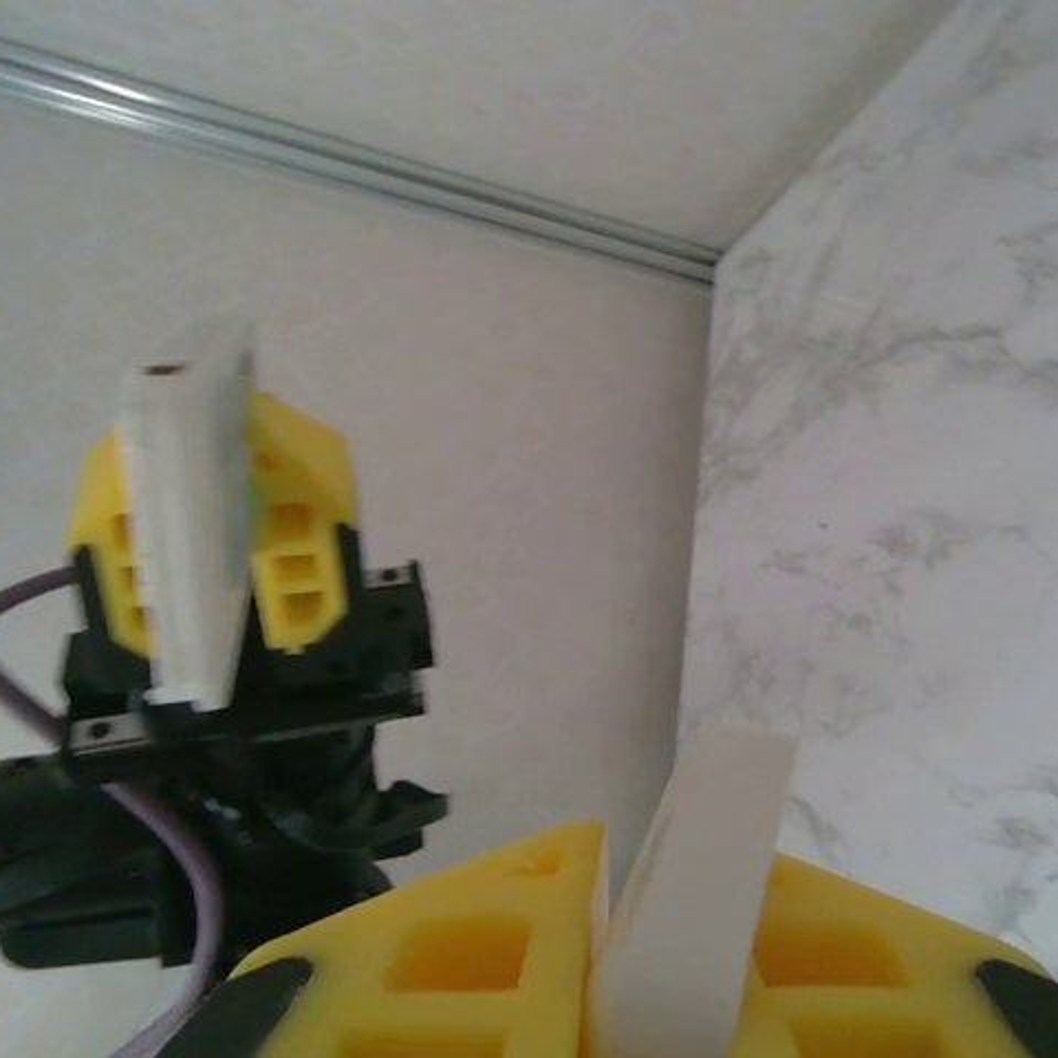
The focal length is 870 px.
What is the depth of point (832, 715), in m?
0.544
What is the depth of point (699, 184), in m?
0.791
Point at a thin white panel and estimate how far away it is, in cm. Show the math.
Position in the image: (699, 871)
Endpoints: (628, 881), (762, 910)
Apparent size = √((762 − 628)² + (910 − 881)²) = 137 px
Physical size ≈ 1.1 cm
Distance = focal length × physical size / apparent size = 870 × 1.1 / 137 = 7.0 cm
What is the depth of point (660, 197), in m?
0.818
